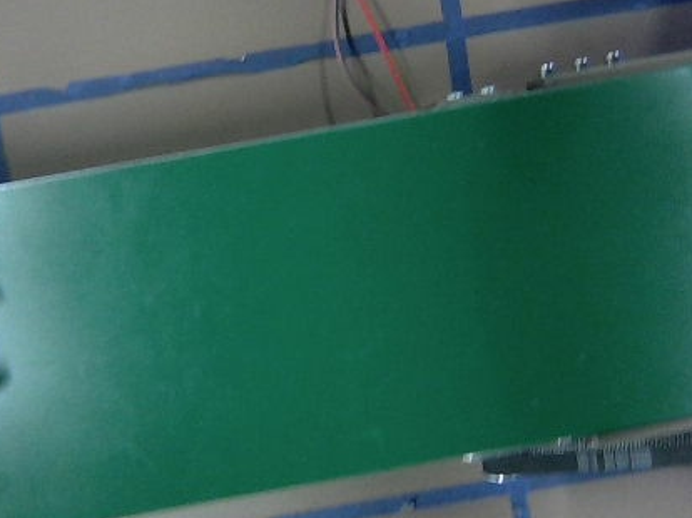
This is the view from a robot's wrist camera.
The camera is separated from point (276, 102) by 39.1 cm.
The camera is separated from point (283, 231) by 32.9 cm.
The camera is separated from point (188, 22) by 38.4 cm.
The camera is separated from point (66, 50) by 38.1 cm.
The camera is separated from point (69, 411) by 32.8 cm.
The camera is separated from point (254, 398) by 33.3 cm.
